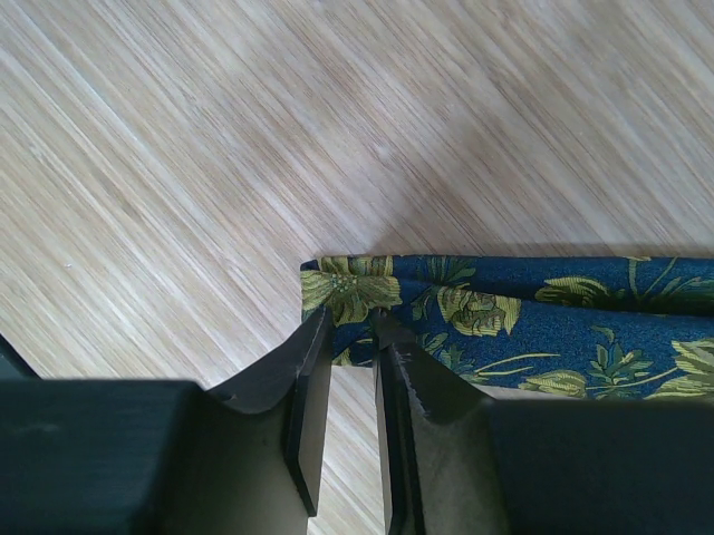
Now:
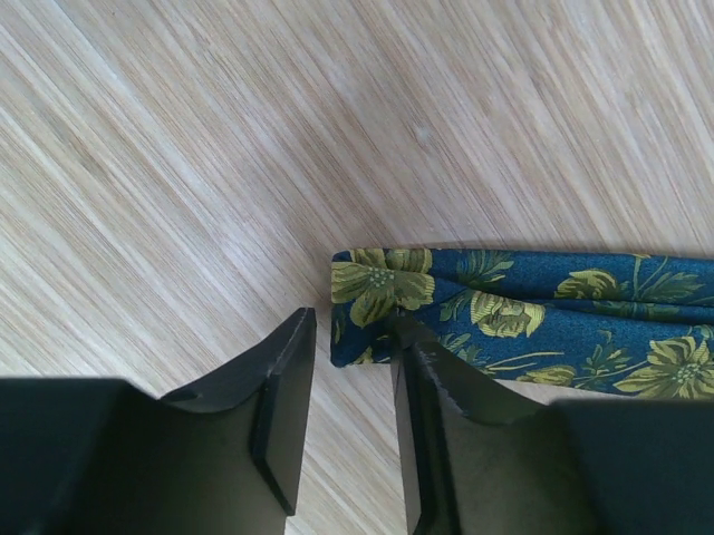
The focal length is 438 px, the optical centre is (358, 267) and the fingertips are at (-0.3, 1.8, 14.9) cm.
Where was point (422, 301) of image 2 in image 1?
[391, 302]
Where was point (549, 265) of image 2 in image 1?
[518, 272]
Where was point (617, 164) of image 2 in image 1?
[611, 157]
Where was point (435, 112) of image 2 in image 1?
[393, 128]
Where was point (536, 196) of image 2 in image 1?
[514, 201]
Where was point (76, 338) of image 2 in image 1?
[137, 348]
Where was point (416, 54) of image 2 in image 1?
[366, 75]
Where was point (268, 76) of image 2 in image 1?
[242, 119]
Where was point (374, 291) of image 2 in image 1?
[339, 296]
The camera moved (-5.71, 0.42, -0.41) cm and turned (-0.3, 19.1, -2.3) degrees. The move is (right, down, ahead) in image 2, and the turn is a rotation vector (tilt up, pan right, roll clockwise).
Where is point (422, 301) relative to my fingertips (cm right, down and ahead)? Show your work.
In image 1: (391, 302)
Lens distortion: small
Corrected for the turn = (391, 302) rotated by (0.3, -19.1, 2.3) degrees = (241, 299)
Disparity in x = 241 - 422 = -181 px
Pixels from centre = 241 - 358 = -117 px
Depth = (focal length · move right - pixels from centre · move ahead) / disparity = (438 · (-5.71) - (-117) · (-0.41)) / (-181) = (-2500.98 - 47.97) / (-181) = -2548.95 / (-181) = 14.1 cm
Right of the camera = (x - centre x) · depth / focal length = (422 - 358) · 14.1 / 438 = 2.1 cm
Down from the camera = (y - centre y) · depth / focal length = (301 - 267) · 14.1 / 438 = 1.1 cm
Offset = (right, down, depth) - fingertips = (2.1, 1.1, 14.1) - (-0.3, 1.8, 14.9) = (2.4, -0.7, -0.8) cm
Would the fingertips close on that exact spot? maybe
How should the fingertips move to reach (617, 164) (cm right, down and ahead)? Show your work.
In image 1: (611, 157)
Lens distortion: small
Corrected for the turn = (611, 157) rotated by (0.3, -19.1, 2.3) degrees = (446, 174)
Disparity in x = 446 - 617 = -171 px
Pixels from centre = 446 - 358 = 88 px
Depth = (focal length · move right - pixels from centre · move ahead) / disparity = (438 · (-5.71) - 88 · (-0.41)) / (-171) = (-2500.98 - (-36.08)) / (-171) = -2464.9 / (-171) = 14.4 cm
Right of the camera = (x - centre x) · depth / focal length = (617 - 358) · 14.4 / 438 = 8.5 cm
Down from the camera = (y - centre y) · depth / focal length = (164 - 267) · 14.4 / 438 = -3.4 cm
Offset = (right, down, depth) - fingertips = (8.5, -3.4, 14.4) - (-0.3, 1.8, 14.9) = (8.8, -5.2, -0.5) cm
Would the fingertips close on that exact spot? no
